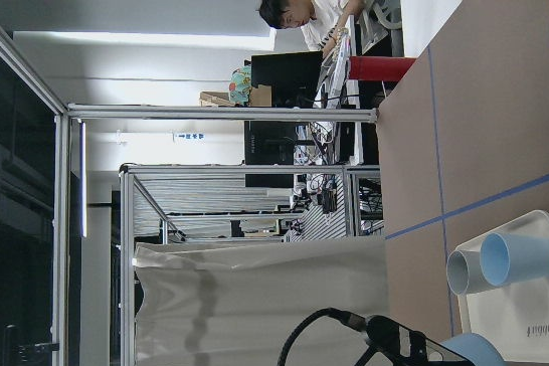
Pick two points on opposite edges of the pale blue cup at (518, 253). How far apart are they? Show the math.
True size ≈ 6.5 cm
Edges: (518, 235), (518, 281)
Apparent size = 281 − 235 = 46 px
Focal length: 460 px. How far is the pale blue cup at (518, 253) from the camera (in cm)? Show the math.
Distance = focal length × true size / apparent size = 460 × 6.5 / 46 = 65.0 cm
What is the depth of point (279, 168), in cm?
202.1
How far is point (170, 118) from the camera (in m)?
1.36
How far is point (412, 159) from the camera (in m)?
1.17
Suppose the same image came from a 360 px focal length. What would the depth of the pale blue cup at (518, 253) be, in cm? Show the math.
Distance = focal length × true size / apparent size = 360 × 6.5 / 46 = 50.9 cm
